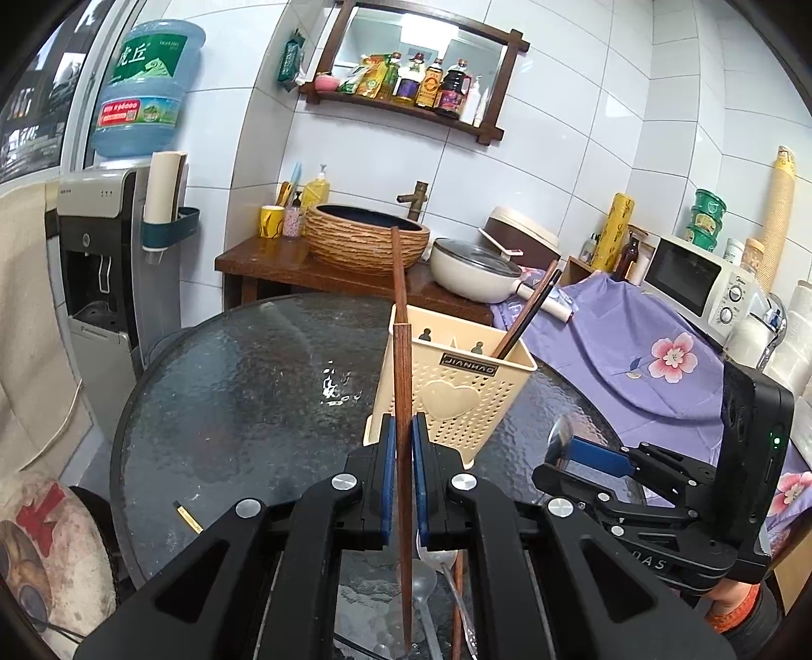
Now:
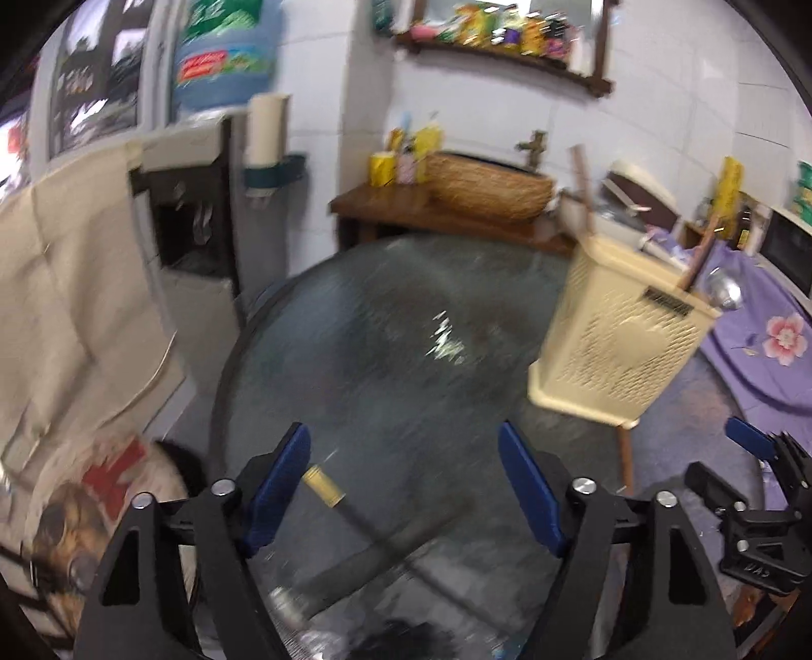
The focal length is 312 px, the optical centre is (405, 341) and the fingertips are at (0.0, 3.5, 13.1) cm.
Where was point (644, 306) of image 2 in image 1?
[444, 369]
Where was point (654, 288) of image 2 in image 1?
[451, 354]
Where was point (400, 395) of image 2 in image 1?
[268, 442]
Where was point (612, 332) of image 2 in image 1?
[419, 392]
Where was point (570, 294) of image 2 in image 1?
[384, 360]
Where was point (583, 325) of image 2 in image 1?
[390, 388]
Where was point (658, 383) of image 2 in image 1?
[482, 430]
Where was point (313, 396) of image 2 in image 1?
[198, 445]
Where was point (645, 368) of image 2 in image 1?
[463, 419]
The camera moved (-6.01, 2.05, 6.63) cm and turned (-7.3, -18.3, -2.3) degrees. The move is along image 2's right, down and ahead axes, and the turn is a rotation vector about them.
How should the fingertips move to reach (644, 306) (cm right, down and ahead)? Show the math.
Match in image 1: (444, 369)
Lens distortion: too large to triangulate
Depth by eye ≈ 18.6 cm
Right of the camera ≈ 18.3 cm
Down from the camera ≈ -2.7 cm
From the fingertips = (right, down, depth) − fingertips = (18.3, -2.7, 18.6) − (0.0, 3.5, 13.1) = (18.3, -6.2, 5.5) cm
Would the fingertips close on that exact spot? no
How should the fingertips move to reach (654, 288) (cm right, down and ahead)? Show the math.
Match in image 1: (451, 354)
Lens distortion: too large to triangulate
Depth by eye ≈ 17.4 cm
Right of the camera ≈ 18.5 cm
Down from the camera ≈ -4.0 cm
From the fingertips = (right, down, depth) − fingertips = (18.5, -4.0, 17.4) − (0.0, 3.5, 13.1) = (18.5, -7.5, 4.3) cm
Would the fingertips close on that exact spot? no
